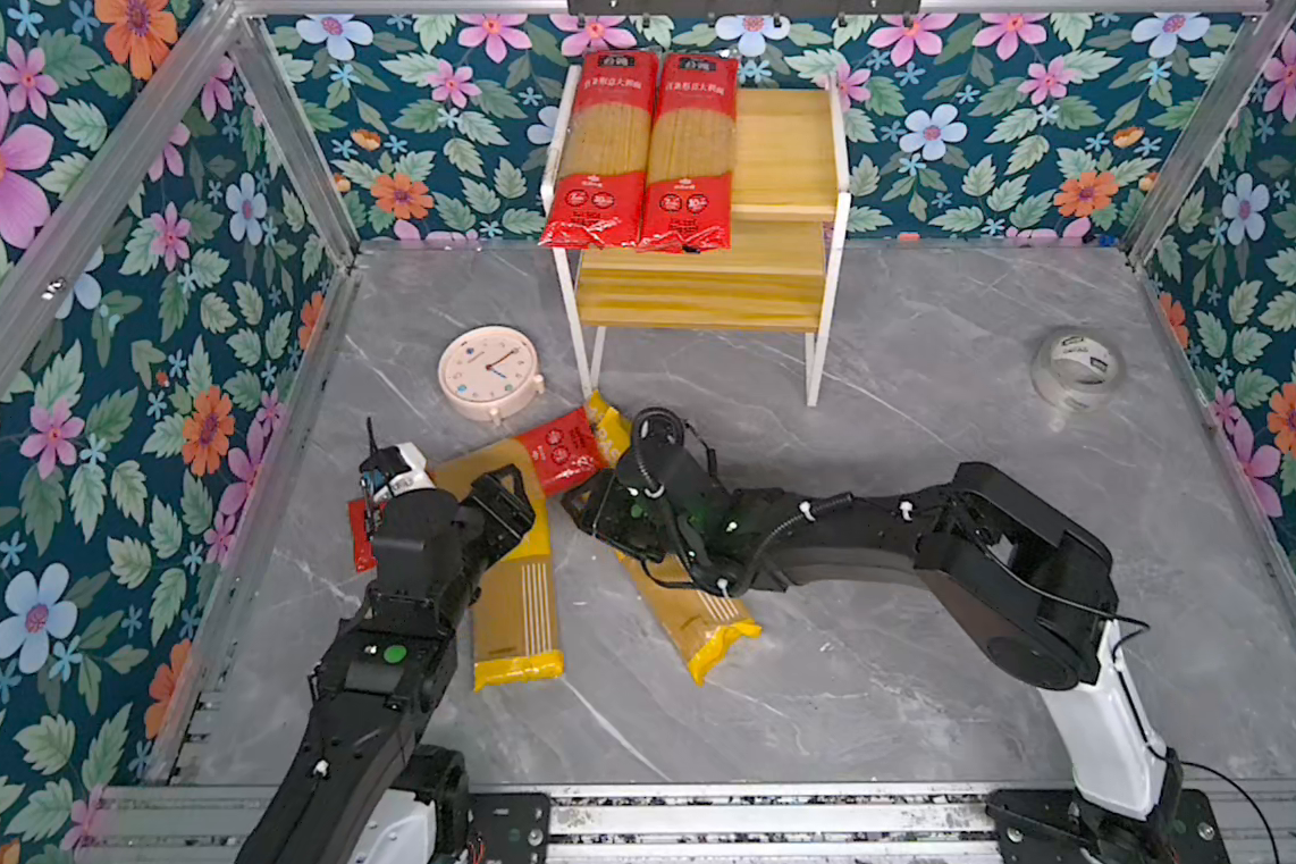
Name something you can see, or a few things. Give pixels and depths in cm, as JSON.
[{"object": "black hook rail", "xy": [645, 3], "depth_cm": 93.7}, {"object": "pink round clock", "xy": [491, 372], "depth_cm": 106.1}]
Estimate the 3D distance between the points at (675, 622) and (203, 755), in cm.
48.3
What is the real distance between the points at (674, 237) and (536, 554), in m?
0.403
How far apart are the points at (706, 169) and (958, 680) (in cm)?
57.8
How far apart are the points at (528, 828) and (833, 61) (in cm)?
89.7
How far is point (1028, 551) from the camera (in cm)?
56.5
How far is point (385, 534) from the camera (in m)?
0.617
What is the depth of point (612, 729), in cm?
82.3
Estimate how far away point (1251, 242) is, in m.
1.031
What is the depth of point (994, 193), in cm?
120.6
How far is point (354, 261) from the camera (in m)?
1.251
